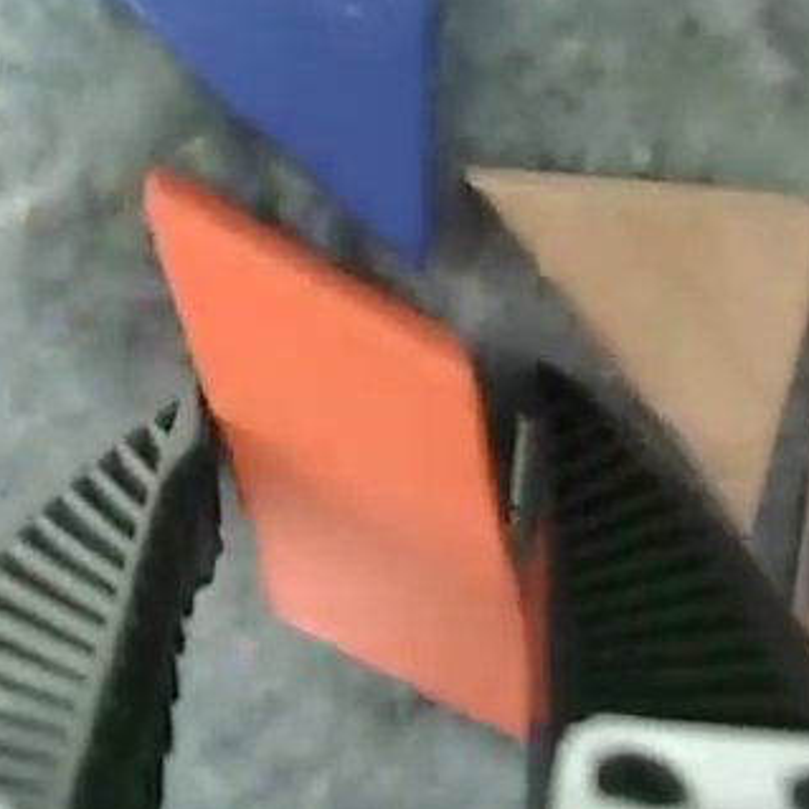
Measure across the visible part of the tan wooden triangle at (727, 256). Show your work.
Real size ≈ 2.3 cm
Edge pixels: (608, 350), (802, 199)
Apparent size = √((802 - 608)² + (350 - 199)²) = 246 px
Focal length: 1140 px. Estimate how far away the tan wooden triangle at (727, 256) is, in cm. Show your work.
Distance = focal length × real size / apparent size = 1140 × 2.3 / 246 = 10.7 cm
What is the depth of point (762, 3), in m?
0.109
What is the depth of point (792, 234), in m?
0.110
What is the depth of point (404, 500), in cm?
10.5
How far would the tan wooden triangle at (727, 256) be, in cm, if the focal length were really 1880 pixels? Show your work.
Distance = focal length × real size / apparent size = 1880 × 2.3 / 246 = 17.6 cm
